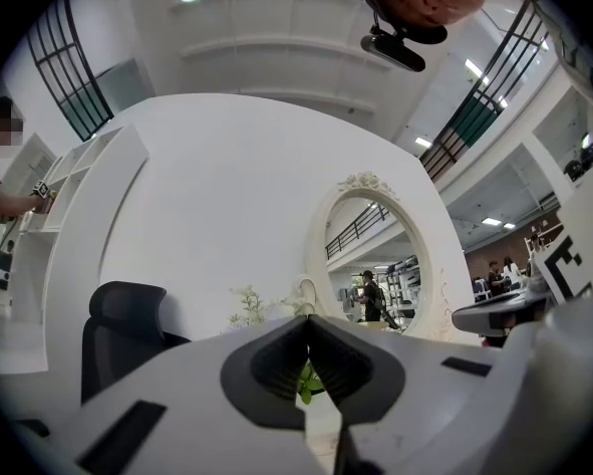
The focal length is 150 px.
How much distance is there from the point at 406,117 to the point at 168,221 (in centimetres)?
488.4

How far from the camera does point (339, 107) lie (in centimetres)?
324.4

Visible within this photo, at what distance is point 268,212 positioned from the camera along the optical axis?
562 millimetres

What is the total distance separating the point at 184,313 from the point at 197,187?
0.509 m

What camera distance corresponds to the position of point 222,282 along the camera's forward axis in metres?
0.448

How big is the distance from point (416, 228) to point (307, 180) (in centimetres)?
52.3

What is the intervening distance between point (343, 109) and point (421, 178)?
12.957ft

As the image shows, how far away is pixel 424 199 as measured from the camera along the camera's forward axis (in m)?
0.685

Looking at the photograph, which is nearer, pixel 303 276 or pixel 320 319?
pixel 320 319

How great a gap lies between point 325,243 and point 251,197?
0.347 meters

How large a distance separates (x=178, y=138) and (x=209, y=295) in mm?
995

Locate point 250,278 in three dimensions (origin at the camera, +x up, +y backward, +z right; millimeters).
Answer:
(-129, -460, -147)

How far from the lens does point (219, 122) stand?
82.1cm

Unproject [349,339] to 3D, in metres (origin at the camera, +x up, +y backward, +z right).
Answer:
(-0.055, -0.068, 0.028)

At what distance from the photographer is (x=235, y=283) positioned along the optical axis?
450mm

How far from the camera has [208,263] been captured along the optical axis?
1.535 ft

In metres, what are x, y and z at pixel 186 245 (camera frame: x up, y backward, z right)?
(-0.027, -0.486, -0.401)

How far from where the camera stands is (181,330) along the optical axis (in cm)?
37.2

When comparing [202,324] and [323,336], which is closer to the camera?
[323,336]

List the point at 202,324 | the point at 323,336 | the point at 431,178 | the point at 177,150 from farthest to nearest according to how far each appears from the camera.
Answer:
the point at 431,178 → the point at 177,150 → the point at 202,324 → the point at 323,336

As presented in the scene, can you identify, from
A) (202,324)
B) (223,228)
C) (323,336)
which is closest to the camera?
(323,336)

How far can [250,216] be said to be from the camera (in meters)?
0.550
